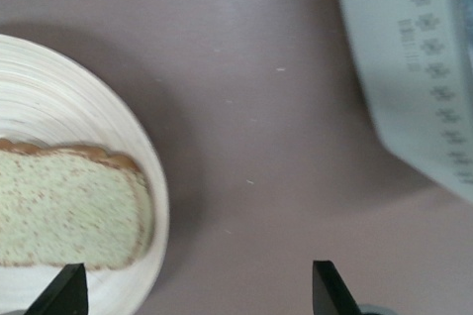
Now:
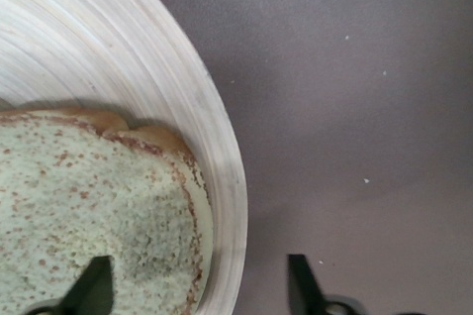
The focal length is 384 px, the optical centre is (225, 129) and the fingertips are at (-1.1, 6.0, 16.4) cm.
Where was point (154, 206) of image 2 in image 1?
[118, 195]
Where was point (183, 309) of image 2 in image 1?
[134, 247]
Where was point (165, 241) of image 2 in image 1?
[124, 212]
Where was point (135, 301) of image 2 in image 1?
[112, 245]
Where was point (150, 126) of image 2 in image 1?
[117, 155]
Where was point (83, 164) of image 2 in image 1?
[84, 175]
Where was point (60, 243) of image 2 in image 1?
[74, 215]
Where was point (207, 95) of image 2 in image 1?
[142, 140]
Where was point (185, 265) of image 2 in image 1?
[134, 225]
